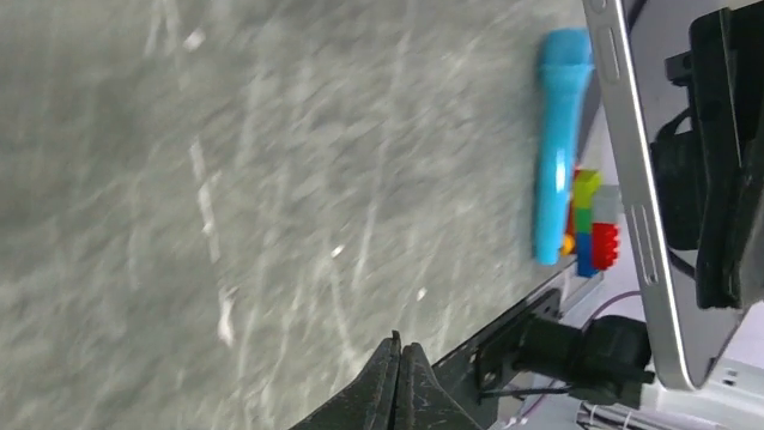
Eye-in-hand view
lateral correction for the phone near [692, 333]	right
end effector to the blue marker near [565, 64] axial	15.1 inches
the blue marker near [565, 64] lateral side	right
